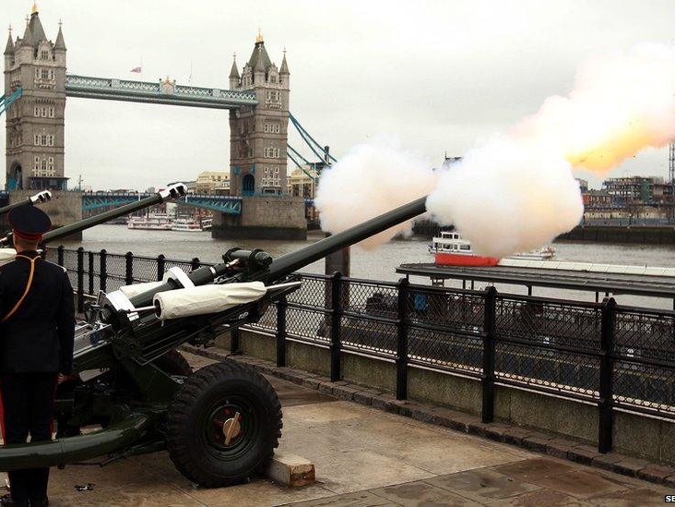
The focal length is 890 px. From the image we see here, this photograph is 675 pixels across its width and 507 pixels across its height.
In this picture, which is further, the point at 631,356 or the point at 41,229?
the point at 631,356

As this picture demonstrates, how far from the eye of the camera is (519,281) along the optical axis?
49.0 ft

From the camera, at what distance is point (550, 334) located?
765 centimetres

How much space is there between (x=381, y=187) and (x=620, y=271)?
15.3 m

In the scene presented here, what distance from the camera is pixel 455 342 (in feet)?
28.0

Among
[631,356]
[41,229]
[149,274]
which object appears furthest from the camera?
[149,274]

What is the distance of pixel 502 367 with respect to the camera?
320 inches

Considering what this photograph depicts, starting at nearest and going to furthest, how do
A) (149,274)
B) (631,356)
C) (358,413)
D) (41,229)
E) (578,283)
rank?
(41,229)
(631,356)
(358,413)
(149,274)
(578,283)

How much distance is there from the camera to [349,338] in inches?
391

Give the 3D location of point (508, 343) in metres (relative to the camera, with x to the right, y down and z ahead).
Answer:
(1.49, 0.78, 7.87)

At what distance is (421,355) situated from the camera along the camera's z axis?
894cm

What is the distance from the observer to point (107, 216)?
10.2m

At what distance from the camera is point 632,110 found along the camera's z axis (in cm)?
797

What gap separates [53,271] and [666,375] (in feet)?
15.0

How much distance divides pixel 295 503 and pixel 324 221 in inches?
156

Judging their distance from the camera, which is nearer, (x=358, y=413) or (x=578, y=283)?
(x=358, y=413)

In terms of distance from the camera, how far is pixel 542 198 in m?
7.30

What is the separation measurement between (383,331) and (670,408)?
131 inches

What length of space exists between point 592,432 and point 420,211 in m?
2.28

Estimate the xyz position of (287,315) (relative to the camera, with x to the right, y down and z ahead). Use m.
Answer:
(-0.61, 0.75, 10.83)

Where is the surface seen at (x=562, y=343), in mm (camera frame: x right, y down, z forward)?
(1877, 745, 7518)

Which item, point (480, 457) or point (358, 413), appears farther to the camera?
point (358, 413)

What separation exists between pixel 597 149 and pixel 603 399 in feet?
7.30
